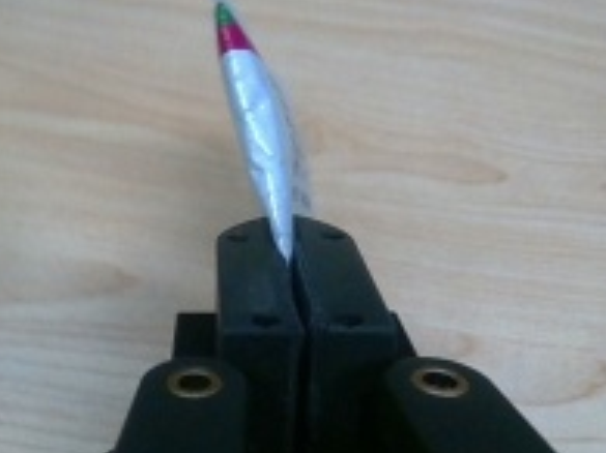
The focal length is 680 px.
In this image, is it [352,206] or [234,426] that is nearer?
[234,426]

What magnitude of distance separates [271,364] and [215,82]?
146 millimetres

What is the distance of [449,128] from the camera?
0.214 m

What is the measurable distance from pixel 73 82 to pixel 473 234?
0.410 feet

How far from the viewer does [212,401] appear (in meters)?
0.068

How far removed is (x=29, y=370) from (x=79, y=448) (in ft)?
0.071

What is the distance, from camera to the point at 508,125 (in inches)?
8.62

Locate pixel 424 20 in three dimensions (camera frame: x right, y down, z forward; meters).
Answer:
(0.041, -0.072, 0.247)

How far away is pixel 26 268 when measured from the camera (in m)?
0.158

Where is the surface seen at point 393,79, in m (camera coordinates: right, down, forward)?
(0.028, -0.047, 0.224)

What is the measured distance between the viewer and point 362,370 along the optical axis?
81mm

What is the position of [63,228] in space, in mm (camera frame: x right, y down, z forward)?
(-62, 0, 167)

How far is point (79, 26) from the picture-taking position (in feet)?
0.710

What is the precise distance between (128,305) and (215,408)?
0.096 meters

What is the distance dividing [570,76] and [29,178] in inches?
7.01

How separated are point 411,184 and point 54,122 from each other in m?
0.104

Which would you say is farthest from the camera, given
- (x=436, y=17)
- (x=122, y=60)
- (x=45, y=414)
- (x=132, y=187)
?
(x=436, y=17)

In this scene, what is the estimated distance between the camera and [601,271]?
0.189 m

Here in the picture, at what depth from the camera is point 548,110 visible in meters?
0.227

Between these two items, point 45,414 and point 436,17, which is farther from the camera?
point 436,17

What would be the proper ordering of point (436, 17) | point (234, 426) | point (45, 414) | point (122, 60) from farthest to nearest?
point (436, 17) → point (122, 60) → point (45, 414) → point (234, 426)

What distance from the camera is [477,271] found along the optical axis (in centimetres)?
18.2

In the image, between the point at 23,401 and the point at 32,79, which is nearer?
the point at 23,401
